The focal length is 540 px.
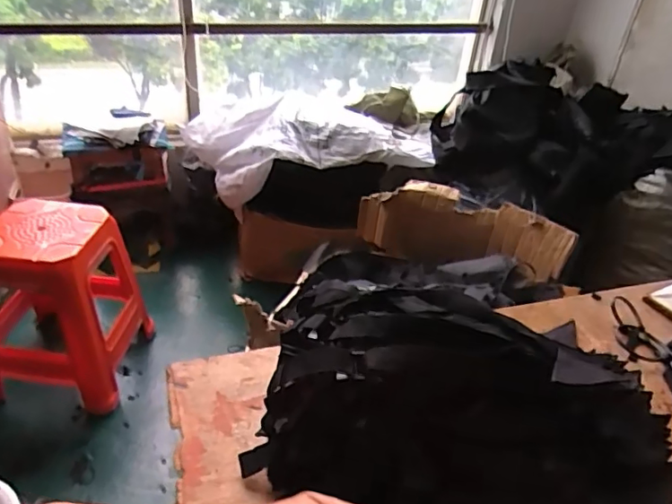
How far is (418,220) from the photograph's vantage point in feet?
4.524

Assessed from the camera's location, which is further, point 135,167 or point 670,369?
point 135,167

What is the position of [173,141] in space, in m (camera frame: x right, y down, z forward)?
(-0.567, -0.386, 1.846)

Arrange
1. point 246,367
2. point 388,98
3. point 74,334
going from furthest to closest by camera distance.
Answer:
1. point 388,98
2. point 74,334
3. point 246,367

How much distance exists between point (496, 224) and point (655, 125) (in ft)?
2.100

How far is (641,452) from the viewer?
493 mm

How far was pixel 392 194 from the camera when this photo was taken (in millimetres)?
1378

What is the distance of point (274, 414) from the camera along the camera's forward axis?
51.4 cm

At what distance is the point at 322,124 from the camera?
1.643 m

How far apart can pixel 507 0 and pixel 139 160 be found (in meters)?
1.573

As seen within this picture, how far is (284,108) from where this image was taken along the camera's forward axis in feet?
5.316

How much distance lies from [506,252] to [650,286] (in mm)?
436

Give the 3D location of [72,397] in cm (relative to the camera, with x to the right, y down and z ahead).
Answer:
(-69.4, 38.3, 138.1)

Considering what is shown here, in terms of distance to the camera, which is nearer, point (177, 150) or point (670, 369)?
point (670, 369)

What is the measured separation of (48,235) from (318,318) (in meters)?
0.958

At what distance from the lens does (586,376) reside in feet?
1.659

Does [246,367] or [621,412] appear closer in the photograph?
[621,412]

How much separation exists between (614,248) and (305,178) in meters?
0.927

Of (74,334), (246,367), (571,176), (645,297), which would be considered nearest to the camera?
(246,367)

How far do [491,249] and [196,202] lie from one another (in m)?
1.115

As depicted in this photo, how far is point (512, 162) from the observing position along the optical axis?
4.995ft

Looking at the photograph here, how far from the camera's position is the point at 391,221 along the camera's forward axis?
55.87 inches

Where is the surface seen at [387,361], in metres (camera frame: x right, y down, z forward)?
(0.044, 0.096, 0.469)
